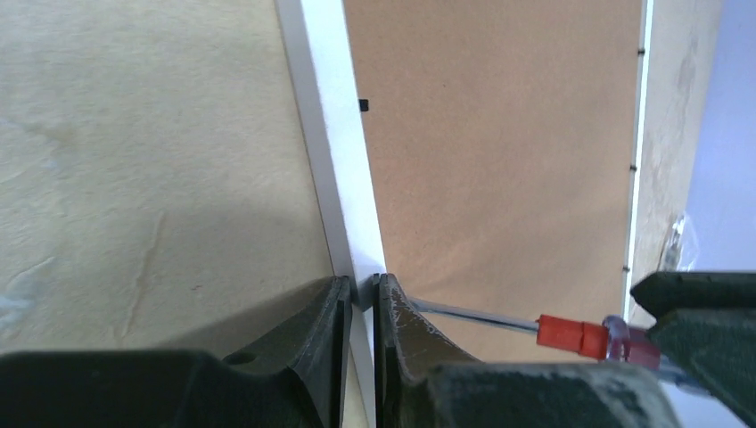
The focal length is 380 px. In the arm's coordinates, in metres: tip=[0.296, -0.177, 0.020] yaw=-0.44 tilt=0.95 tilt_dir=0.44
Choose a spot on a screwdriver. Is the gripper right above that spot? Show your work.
Screwdriver: at (610, 341)
Going straight down, the gripper lands at: (362, 281)
Gap right in the picture ≈ 0.051 m
Gap up in the picture ≈ -0.014 m
Picture right, in the arm's axes = (cos(yaw), sin(yaw)) = (cos(-0.44), sin(-0.44)) = (0.905, -0.426)
Picture up, in the arm's axes = (-sin(yaw), cos(yaw)) = (0.426, 0.905)
Move = gap right × picture right + gap up × picture up = 0.051 × (0.905, -0.426) + (-0.014) × (0.426, 0.905) = (0.040, -0.034) m
New position = tip + move = (0.296, -0.177) + (0.040, -0.034) = (0.336, -0.211) m
Length of the move = √(0.040² + (-0.034)²) = 0.052 m
Lined up (within 0.02 m)? 0.052 ≥ 0.02, so no
